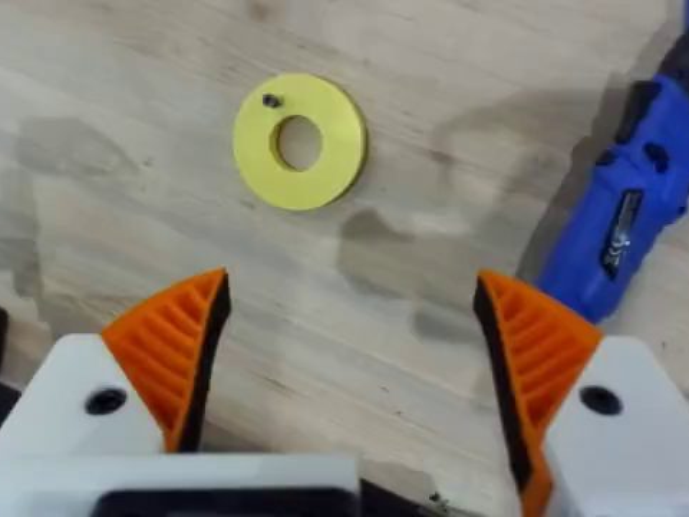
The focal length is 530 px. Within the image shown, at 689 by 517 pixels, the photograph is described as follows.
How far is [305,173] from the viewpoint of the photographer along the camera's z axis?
34.8cm

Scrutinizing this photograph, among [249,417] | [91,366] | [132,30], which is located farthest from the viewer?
[249,417]

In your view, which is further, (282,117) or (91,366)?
(282,117)

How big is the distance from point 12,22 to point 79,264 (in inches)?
7.41

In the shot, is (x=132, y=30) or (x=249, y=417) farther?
(x=249, y=417)

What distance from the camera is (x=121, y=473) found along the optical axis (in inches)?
4.47

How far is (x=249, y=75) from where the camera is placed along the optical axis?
1.168ft

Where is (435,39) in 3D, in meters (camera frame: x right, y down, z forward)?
(0.057, -0.137, 0.326)

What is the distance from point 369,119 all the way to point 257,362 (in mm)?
203

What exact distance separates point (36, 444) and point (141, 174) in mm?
297

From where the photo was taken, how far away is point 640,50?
0.305 meters

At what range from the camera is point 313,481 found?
0.113 meters

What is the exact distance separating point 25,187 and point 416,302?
1.057 ft

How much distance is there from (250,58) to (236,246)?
13.3 centimetres

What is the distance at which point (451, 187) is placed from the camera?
0.346 metres

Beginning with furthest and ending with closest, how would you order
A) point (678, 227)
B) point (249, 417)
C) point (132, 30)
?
point (249, 417) → point (132, 30) → point (678, 227)

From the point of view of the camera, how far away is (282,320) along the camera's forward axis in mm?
396

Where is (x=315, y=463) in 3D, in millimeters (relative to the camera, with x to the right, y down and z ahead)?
(-7, 45, 116)

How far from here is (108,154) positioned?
1.288ft

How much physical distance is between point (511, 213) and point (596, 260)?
0.064 meters

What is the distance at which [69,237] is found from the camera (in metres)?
0.418

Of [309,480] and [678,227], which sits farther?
[678,227]

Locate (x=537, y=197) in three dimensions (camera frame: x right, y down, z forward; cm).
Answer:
(12.3, -3.9, 33.7)
